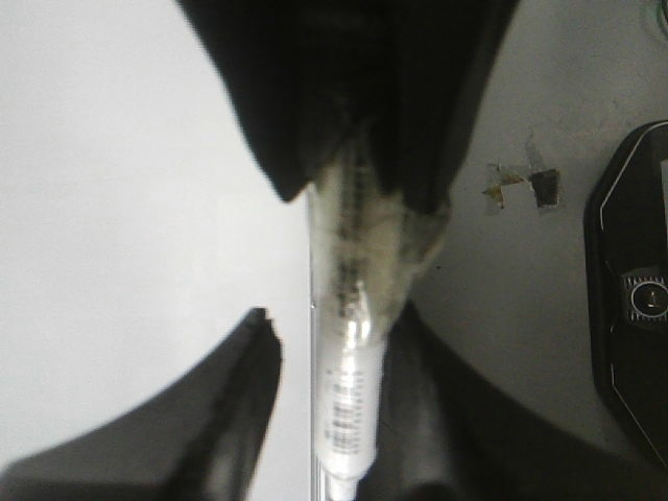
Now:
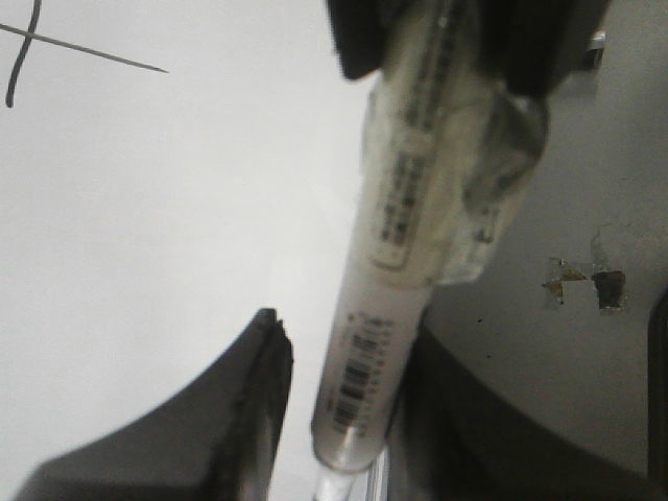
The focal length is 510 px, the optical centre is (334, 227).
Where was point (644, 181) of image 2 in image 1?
[572, 76]
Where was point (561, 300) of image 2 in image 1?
[501, 204]
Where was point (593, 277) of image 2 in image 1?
[530, 178]
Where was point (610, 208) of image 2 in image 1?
[541, 107]
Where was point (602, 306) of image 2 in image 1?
[540, 205]
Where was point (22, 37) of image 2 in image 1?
out of view
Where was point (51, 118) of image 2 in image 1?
out of view
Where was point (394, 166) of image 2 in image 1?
moved
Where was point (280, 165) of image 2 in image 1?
[168, 96]
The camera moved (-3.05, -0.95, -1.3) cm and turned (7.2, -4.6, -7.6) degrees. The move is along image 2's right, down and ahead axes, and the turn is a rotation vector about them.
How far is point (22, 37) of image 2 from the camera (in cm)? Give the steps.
Same point in image 1: out of view, so can't triangulate
Depth ~ 26.6 cm
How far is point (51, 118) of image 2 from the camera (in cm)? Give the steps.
Same point in image 1: out of view, so can't triangulate
Depth ~ 27.0 cm
